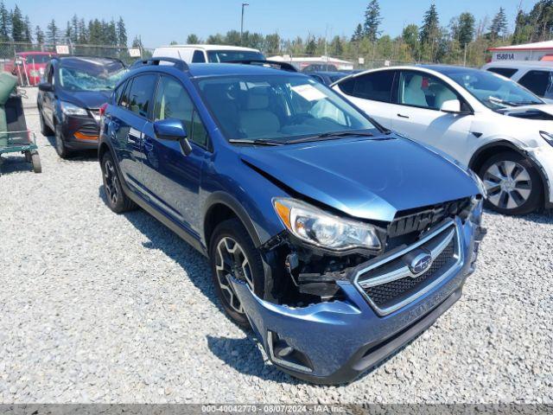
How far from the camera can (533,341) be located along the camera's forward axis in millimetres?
2934

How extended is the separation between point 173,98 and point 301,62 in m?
31.2

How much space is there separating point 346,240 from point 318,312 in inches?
15.5

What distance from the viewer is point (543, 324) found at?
10.2ft

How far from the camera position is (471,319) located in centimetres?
317

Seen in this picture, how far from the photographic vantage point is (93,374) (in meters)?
2.62

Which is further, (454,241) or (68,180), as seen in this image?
(68,180)

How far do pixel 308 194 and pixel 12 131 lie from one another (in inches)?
265

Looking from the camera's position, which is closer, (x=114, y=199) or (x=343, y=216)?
(x=343, y=216)

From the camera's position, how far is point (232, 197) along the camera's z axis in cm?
269

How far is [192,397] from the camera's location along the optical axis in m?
2.46

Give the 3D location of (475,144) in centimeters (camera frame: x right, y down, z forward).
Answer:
(254, -80, 541)

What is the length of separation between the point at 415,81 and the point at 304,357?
5.23 metres

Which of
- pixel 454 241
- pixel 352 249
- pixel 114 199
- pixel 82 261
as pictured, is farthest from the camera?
pixel 114 199

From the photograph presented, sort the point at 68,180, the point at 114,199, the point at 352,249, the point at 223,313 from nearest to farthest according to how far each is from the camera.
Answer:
the point at 352,249 → the point at 223,313 → the point at 114,199 → the point at 68,180

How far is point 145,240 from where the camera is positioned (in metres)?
4.54

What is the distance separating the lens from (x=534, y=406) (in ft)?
7.93

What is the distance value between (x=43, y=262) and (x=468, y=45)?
176 ft

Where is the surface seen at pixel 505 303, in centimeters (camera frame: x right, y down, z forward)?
(182, 76, 337)

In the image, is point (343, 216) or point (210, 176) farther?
point (210, 176)

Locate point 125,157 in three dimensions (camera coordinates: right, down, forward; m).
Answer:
(-1.62, -0.53, 4.55)

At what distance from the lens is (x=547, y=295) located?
3.49m

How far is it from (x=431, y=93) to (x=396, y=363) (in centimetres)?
450
